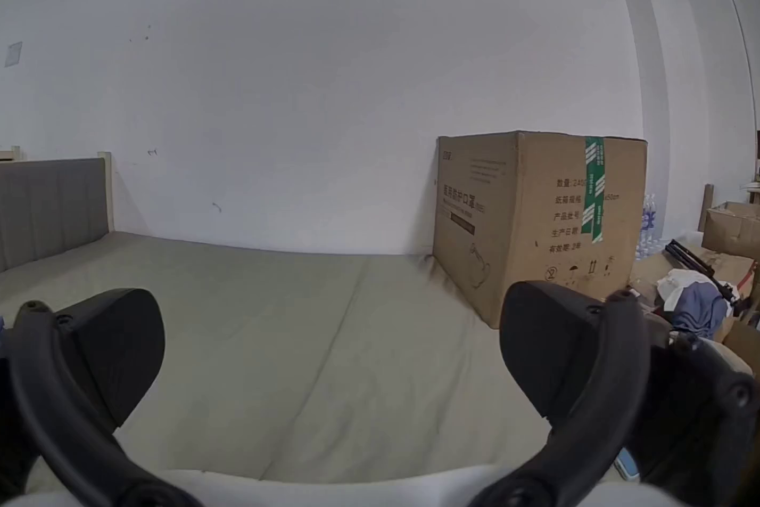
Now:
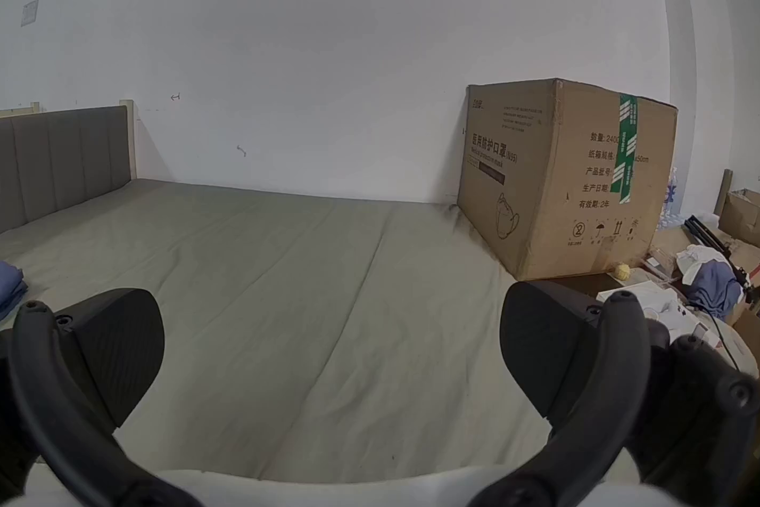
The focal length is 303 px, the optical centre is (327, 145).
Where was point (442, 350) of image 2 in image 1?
[412, 401]
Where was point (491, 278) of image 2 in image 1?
[465, 327]
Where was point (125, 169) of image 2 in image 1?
[103, 220]
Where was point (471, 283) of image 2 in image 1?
[443, 334]
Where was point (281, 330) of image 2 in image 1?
[254, 385]
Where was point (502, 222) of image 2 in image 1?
[474, 271]
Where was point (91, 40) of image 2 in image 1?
[72, 88]
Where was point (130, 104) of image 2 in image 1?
[108, 156]
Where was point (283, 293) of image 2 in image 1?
[257, 349]
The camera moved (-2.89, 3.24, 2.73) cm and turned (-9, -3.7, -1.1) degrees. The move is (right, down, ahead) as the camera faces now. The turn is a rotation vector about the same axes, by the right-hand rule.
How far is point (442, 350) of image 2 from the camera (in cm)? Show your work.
In image 1: (412, 401)
Lens distortion: too large to triangulate
Depth ~ 41.5 cm
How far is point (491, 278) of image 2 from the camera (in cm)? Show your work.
In image 1: (465, 327)
Lens distortion: too large to triangulate
Depth ~ 62.9 cm
